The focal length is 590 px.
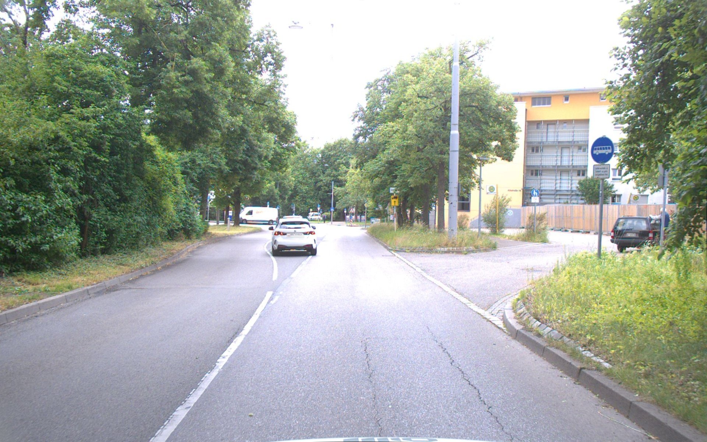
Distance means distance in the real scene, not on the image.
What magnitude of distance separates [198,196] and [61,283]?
23581 millimetres

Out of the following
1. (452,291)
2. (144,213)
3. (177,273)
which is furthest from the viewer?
(144,213)

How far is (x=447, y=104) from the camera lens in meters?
29.4

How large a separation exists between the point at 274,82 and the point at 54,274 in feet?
41.3

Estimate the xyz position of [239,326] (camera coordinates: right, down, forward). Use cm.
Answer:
(-173, 149, 858)

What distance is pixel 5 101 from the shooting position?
1346 cm

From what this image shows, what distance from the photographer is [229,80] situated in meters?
23.1

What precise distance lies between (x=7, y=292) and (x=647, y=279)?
1092 centimetres

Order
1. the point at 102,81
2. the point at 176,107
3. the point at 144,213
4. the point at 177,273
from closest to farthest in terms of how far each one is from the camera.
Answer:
the point at 102,81 < the point at 177,273 < the point at 176,107 < the point at 144,213

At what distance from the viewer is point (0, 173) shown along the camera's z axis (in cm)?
1136

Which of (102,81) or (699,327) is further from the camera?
(102,81)

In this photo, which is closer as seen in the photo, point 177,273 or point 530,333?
point 530,333

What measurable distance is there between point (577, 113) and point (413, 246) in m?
49.1

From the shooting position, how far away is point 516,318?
843cm

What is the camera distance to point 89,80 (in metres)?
15.4

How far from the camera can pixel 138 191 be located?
1846cm

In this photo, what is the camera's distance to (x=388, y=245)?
29868 millimetres

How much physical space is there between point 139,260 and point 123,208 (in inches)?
77.8

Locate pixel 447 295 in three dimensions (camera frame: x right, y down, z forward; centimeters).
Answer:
(178, 150, 1193)

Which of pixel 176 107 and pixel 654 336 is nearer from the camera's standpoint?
pixel 654 336

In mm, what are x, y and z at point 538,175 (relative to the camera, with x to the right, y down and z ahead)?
(21779, -4832, 72402)

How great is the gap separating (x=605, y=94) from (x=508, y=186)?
64492 mm

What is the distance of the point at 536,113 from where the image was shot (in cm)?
7089
